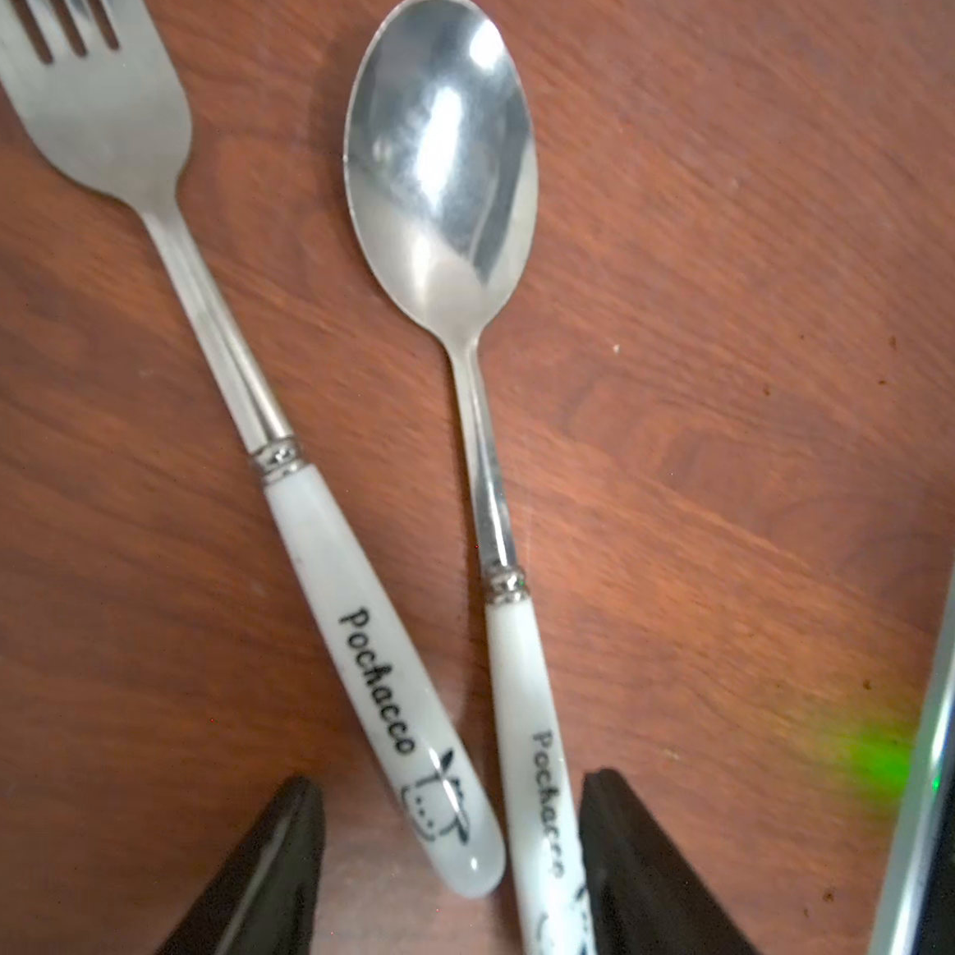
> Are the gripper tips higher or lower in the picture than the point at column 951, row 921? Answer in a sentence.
In the picture, the gripper tips appear higher than the point at column 951, row 921.
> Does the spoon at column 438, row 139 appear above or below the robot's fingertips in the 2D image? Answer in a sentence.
In the 2D image, the spoon at column 438, row 139 is above the robot's fingertips.
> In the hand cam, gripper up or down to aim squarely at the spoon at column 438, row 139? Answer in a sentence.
Go up to aim at the spoon at column 438, row 139.
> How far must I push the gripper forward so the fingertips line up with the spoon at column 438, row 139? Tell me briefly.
About 5.4 cm.
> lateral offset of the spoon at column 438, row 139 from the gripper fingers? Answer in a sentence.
It's 0.4 cm left.
